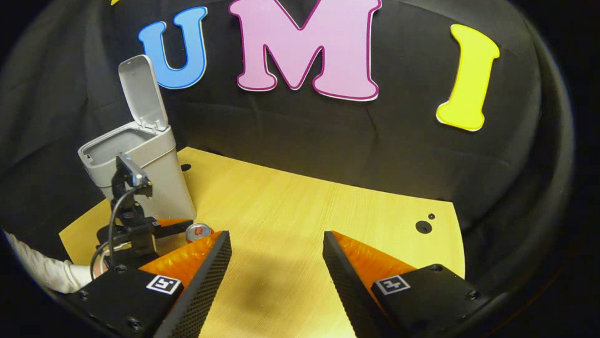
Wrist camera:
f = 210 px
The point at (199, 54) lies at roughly 0.426 m from the camera.
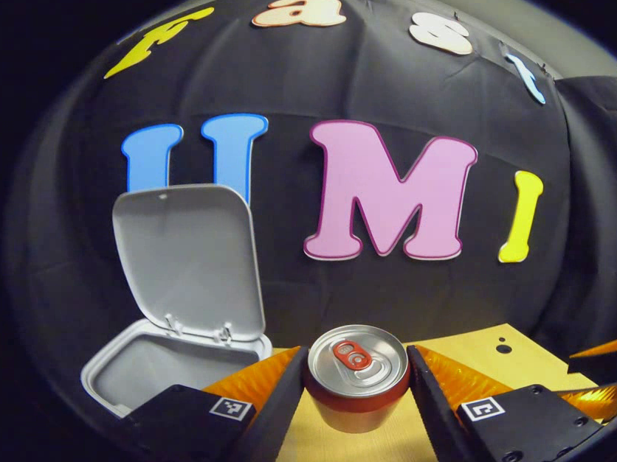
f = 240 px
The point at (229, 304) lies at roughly 0.256 m from the camera.
